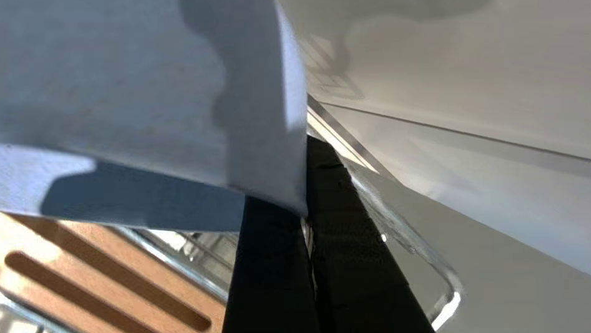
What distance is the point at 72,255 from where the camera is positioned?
0.558 ft

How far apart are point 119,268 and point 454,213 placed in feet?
1.556

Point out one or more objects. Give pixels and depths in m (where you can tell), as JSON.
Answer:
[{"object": "light-blue plate", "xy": [70, 80]}, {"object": "slotted wooden bar", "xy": [52, 255], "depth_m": 0.166}, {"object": "chrome rack wire", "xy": [416, 240]}]

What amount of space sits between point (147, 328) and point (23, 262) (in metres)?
0.063

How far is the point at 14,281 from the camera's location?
158 millimetres

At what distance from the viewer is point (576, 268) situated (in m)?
0.433

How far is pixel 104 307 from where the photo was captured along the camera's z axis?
17.7 centimetres

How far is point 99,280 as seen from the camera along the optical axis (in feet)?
0.575

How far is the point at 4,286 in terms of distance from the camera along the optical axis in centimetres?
15.6

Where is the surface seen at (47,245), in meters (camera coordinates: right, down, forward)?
(-0.107, 0.034, 0.166)

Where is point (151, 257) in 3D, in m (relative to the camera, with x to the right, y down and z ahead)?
(-0.068, 0.043, 0.186)

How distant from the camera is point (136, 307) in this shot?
0.600 ft

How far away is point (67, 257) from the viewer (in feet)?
0.555
